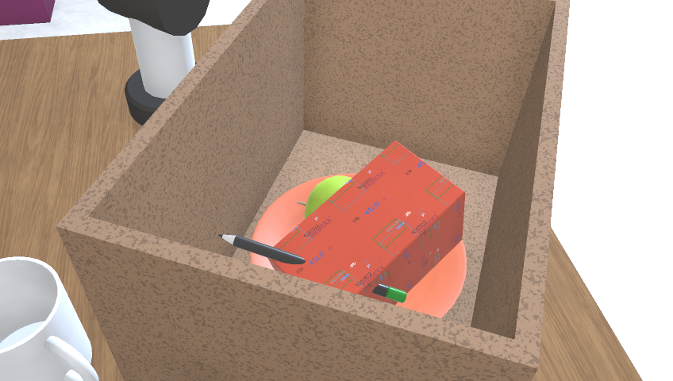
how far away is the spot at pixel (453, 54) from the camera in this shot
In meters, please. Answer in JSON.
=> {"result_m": 0.599}
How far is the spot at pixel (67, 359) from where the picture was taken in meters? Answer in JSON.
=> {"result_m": 0.430}
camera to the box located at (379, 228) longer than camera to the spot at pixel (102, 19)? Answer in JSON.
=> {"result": false}
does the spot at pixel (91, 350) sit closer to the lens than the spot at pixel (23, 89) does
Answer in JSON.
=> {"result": true}
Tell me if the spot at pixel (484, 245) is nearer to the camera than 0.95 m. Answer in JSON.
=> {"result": true}
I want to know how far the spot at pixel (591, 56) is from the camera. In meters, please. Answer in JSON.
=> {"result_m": 2.032}
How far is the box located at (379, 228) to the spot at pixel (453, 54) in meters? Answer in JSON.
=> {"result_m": 0.263}
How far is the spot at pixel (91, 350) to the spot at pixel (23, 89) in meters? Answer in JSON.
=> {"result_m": 0.410}
